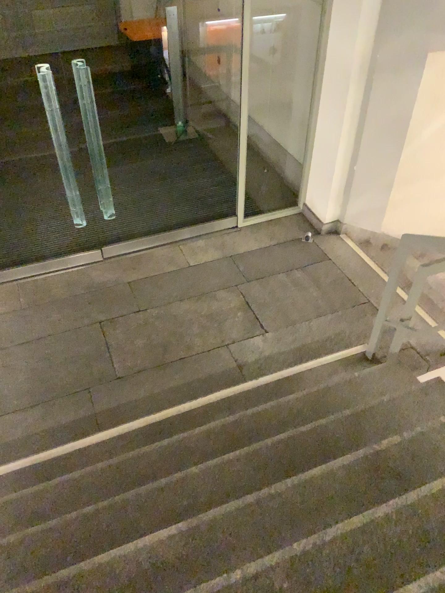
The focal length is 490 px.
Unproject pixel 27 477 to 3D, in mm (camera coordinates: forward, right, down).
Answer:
(2480, -978, 944)

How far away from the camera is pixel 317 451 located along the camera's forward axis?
227 cm

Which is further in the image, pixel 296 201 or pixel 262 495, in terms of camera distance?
pixel 296 201

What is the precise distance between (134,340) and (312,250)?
1.76m

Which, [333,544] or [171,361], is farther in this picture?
[171,361]

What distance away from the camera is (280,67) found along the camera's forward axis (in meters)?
4.72

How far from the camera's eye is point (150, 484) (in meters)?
2.26

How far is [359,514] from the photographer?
6.01 feet

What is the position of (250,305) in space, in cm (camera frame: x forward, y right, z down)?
(373, 22, 12)

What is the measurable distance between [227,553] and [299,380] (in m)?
1.36

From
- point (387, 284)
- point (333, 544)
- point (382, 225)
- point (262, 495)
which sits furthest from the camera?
point (382, 225)

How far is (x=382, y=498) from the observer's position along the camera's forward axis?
1953 millimetres

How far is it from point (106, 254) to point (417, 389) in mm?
2661

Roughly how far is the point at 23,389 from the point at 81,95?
1.99 meters

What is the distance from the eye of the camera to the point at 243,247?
428 cm

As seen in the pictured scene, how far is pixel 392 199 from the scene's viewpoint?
463cm

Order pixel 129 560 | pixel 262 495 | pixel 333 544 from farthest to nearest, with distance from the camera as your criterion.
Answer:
pixel 262 495 > pixel 129 560 > pixel 333 544

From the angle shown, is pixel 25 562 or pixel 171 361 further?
pixel 171 361

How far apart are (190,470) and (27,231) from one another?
2.98 m

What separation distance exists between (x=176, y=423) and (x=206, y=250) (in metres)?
1.86

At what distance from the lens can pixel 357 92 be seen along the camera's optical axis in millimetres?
3590

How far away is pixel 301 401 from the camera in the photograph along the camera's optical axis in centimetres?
275

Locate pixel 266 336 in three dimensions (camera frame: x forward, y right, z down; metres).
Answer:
(3.50, 0.32, 0.33)
